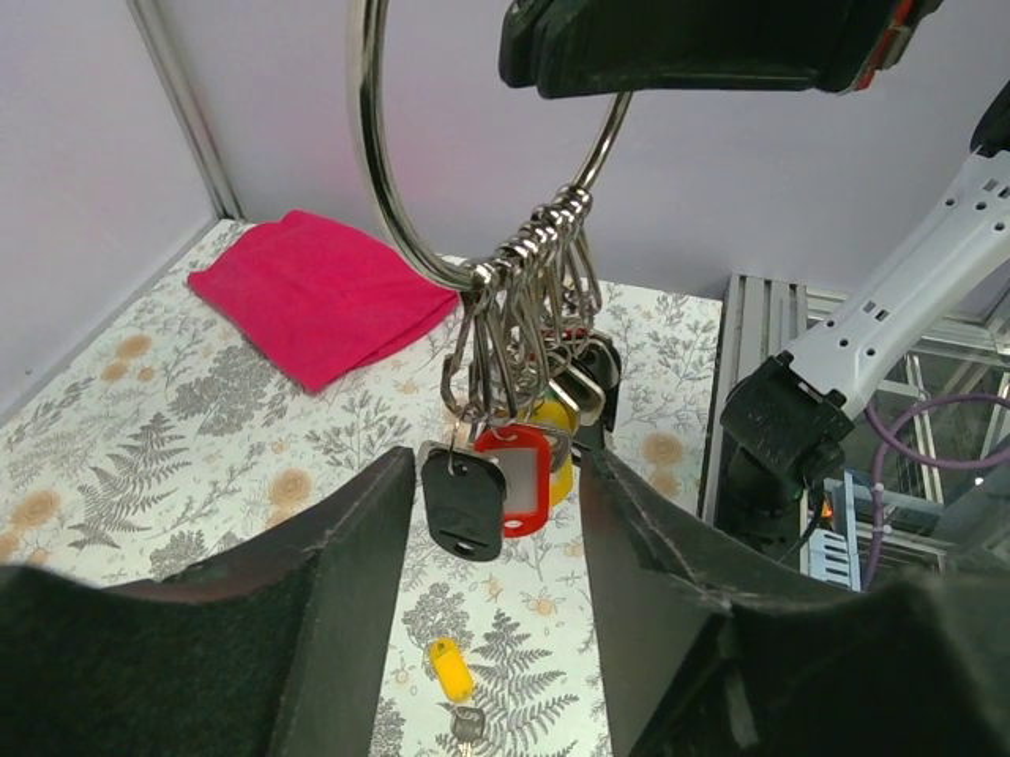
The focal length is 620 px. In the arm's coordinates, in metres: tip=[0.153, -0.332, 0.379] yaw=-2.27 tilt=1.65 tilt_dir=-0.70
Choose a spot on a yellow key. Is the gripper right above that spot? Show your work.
Yellow key: at (447, 658)
Going straight down, the gripper lands at: (494, 485)
Gap right in the image: about -0.044 m
Gap up in the image: about 0.087 m (measured in the arm's xy plane; from this camera angle, the point appears below the landing spot)
Image right, in the arm's axes = (cos(yaw), sin(yaw)) = (cos(-2.27), sin(-2.27)) = (-0.644, -0.765)
Image up, in the arm's axes = (-sin(yaw), cos(yaw)) = (0.765, -0.644)
Move = gap right * image right + gap up * image up = -0.044 * (-0.644, -0.765) + 0.087 * (0.765, -0.644) = (0.095, -0.022) m
Goal = tip + move = (0.153, -0.332) + (0.095, -0.022) = (0.248, -0.354) m
Distance to move = sqrt(0.095^2 + (-0.022)^2) = 0.098 m
Lined up (within 0.02 m)? 0.098 >= 0.02, so no
